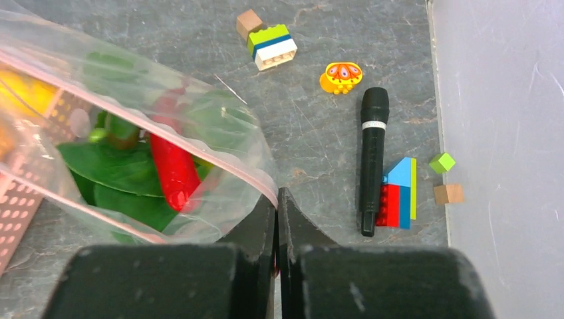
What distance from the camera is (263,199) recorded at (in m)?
0.124

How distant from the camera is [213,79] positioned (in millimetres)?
450

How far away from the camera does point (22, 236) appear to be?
1.154ft

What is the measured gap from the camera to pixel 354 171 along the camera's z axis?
46.2 cm

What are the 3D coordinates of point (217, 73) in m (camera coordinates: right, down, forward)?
(-0.100, -0.138, 0.453)

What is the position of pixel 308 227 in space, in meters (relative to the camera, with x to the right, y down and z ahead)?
(0.009, 0.022, 0.093)

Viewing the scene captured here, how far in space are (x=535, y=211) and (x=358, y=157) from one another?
242 millimetres

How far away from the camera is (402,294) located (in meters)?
0.030

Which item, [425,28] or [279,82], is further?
[425,28]

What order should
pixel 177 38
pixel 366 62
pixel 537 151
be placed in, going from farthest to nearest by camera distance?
pixel 366 62
pixel 177 38
pixel 537 151

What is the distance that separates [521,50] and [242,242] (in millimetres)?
530

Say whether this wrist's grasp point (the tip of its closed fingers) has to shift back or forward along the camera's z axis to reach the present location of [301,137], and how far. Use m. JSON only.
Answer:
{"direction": "forward", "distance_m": 0.307}

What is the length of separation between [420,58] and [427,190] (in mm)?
254

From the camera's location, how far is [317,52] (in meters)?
0.500

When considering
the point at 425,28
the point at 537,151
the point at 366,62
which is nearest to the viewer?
the point at 537,151

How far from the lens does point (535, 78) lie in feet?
1.293

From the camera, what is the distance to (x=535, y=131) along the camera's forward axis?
0.387 m

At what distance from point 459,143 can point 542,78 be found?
0.491ft

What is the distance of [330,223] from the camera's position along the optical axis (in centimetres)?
43.3

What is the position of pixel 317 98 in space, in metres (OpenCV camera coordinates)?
(0.062, -0.103, 0.479)

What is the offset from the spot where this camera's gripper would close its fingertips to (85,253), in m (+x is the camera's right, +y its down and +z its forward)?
(-0.021, -0.006, -0.116)

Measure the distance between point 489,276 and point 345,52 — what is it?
0.427 m

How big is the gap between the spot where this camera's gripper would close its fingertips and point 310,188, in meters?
0.296

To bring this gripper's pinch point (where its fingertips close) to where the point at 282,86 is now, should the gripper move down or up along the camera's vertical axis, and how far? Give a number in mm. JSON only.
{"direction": "up", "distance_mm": 138}

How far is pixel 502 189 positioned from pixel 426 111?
0.174 meters

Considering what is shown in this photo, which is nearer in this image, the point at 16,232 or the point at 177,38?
the point at 16,232
